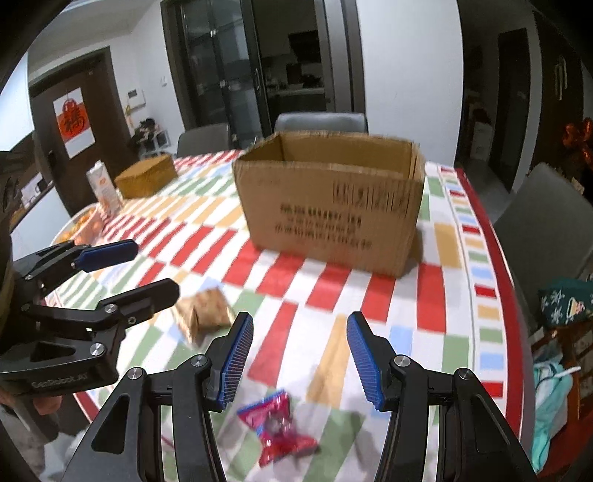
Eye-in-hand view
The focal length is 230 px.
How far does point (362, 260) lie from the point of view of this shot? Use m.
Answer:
0.292 metres
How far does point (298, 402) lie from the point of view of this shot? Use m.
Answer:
0.198 metres
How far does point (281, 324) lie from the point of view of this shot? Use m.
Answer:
0.267 metres
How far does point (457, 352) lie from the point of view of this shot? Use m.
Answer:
0.203 metres
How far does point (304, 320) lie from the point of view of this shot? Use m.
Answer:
0.268 metres
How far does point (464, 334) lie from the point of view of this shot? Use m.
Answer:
0.215 metres
